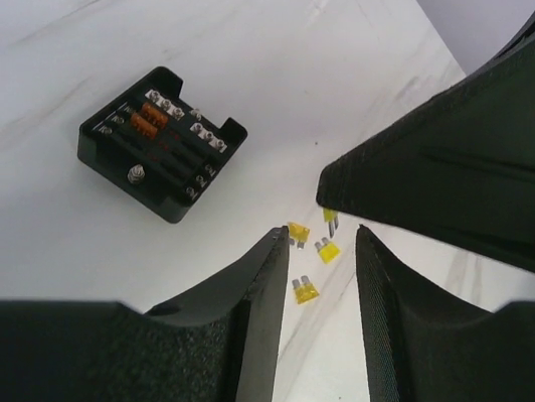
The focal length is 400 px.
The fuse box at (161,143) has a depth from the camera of 0.28 m.
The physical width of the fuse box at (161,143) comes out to 0.08 m.
